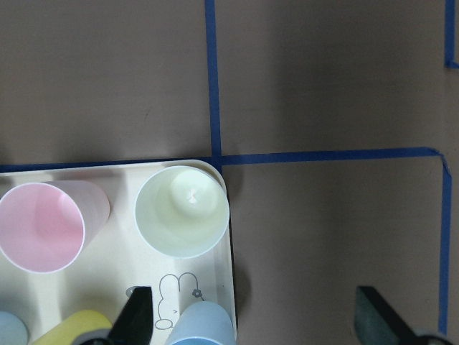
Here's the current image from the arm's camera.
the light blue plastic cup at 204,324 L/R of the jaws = left
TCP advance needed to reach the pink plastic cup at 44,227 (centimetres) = 15.8
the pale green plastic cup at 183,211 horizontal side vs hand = left
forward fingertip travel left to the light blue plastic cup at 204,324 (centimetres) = 13.6
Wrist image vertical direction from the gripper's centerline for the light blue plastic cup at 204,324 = down
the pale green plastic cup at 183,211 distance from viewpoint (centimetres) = 35.2
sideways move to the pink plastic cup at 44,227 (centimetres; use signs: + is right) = -19.4
